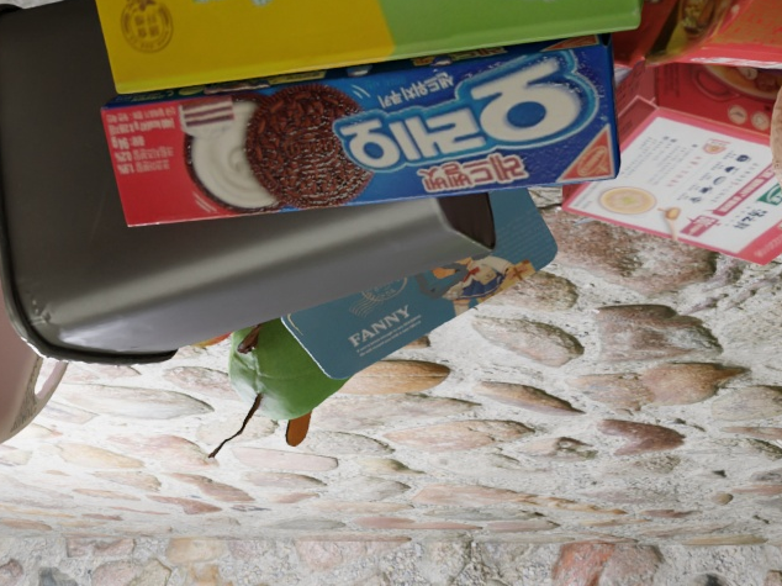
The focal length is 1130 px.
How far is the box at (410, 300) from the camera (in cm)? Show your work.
Opposite edges: (307, 353), (541, 213)
Physical size ≈ 17.1 cm
Apparent size = √((541 - 307)² + (353 - 213)²) = 273 px
Distance from the camera = focal length × physical size / apparent size = 1130 × 17.1 / 273 = 70.8 cm
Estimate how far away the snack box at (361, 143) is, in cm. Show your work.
Opposite edges: (112, 156), (616, 107)
Physical size ≈ 21.0 cm
Apparent size = √((616 - 112)² + (156 - 107)²) = 506 px
Distance from the camera = focal length × physical size / apparent size = 1130 × 21.0 / 506 = 46.9 cm
